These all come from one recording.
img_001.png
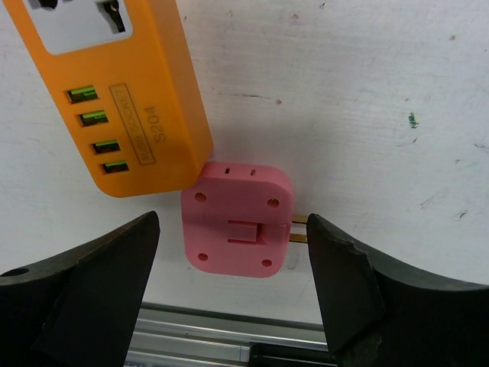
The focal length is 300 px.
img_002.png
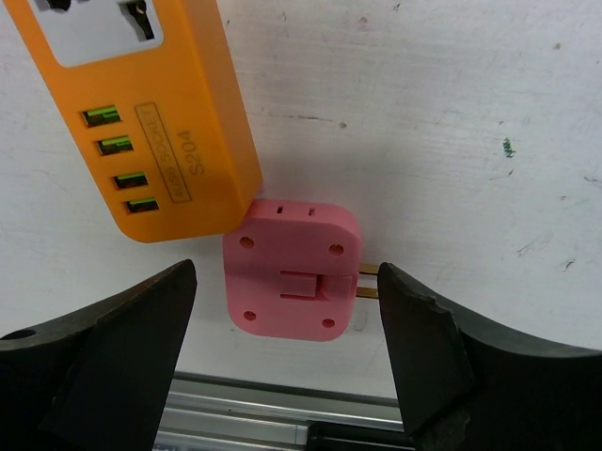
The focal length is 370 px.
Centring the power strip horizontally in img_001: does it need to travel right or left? Right
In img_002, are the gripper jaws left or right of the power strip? Right
